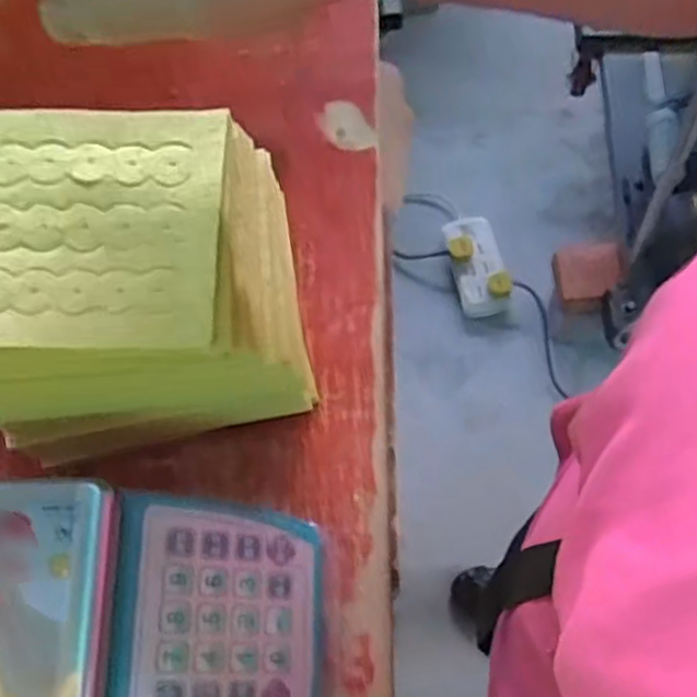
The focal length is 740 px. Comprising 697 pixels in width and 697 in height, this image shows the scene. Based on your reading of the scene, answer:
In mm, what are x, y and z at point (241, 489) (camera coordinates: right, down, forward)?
(-63, 88, 438)

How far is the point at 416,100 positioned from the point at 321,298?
40.24 inches

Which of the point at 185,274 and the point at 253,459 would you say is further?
the point at 253,459

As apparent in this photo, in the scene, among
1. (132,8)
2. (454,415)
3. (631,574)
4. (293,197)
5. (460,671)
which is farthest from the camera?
(454,415)

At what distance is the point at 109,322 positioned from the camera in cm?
32.2

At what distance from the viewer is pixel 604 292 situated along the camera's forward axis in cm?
124.5

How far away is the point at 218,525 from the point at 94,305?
0.118 meters

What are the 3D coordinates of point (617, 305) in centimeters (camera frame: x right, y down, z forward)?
(44.6, -6.0, 121.2)

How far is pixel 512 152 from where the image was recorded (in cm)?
160.9

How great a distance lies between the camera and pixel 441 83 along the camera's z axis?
141.6 centimetres

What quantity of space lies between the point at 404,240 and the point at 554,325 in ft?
1.084

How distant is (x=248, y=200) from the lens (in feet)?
1.217

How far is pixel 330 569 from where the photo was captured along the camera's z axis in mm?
404

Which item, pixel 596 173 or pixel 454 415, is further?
pixel 596 173

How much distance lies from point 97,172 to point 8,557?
173 mm

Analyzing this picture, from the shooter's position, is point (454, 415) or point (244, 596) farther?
point (454, 415)

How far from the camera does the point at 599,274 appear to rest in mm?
1263

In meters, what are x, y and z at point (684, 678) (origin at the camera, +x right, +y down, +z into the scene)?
(0.100, 0.098, 0.198)

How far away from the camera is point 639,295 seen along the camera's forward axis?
1180 millimetres

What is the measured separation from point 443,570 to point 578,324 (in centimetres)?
53.0

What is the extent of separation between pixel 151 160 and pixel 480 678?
43.15 inches

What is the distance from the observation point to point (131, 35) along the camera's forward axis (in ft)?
0.964

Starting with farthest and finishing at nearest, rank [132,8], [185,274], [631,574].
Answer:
[185,274] > [132,8] > [631,574]
